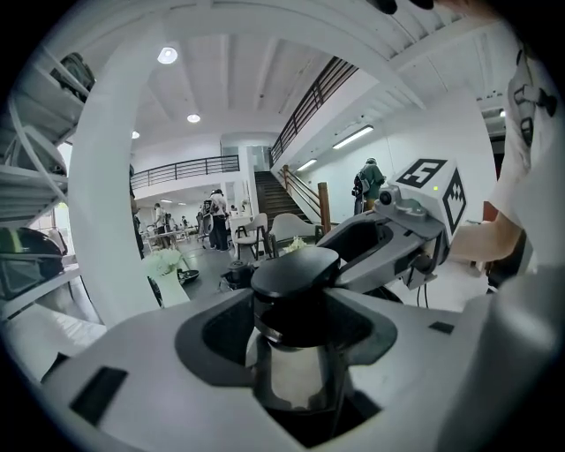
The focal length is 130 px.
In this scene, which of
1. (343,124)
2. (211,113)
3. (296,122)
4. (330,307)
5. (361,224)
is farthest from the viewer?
(211,113)

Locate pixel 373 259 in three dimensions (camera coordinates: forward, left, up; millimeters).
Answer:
(106, -80, -31)

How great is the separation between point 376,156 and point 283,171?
9.664 feet

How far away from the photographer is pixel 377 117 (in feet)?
6.72

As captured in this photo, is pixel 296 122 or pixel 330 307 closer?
pixel 330 307

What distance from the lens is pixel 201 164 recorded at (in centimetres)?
492.0

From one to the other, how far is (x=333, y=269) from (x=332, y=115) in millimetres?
2849

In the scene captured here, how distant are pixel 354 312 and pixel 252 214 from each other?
2.48 metres

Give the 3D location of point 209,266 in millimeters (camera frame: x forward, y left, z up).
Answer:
(2136, 1348, -738)

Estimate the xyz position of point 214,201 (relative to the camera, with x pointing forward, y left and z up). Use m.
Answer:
(2.809, 1.625, 0.526)

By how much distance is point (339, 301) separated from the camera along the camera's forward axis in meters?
0.09

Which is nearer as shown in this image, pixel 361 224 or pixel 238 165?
pixel 361 224

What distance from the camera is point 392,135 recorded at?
6.575 feet

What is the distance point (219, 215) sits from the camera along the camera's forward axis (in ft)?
9.59

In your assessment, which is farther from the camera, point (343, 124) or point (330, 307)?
point (343, 124)

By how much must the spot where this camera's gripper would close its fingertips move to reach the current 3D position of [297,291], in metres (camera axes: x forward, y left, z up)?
(-0.019, -0.001, 0.004)

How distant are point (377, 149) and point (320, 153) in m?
1.94

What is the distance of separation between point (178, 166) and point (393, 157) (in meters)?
7.30

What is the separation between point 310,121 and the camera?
8.369ft

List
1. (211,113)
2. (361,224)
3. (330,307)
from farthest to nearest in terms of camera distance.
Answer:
(211,113), (361,224), (330,307)

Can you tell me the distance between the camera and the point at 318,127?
2395 mm

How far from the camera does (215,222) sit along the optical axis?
9.406 feet

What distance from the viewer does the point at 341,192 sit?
3832 mm

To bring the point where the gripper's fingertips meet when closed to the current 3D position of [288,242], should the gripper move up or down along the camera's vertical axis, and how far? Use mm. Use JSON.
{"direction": "down", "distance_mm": 120}

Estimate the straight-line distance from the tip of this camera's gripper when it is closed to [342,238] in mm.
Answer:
104

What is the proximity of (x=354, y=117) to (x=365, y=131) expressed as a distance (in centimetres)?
36.2

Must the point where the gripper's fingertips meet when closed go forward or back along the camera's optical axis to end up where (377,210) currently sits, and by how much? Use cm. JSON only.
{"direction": "forward", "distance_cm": 5.5}
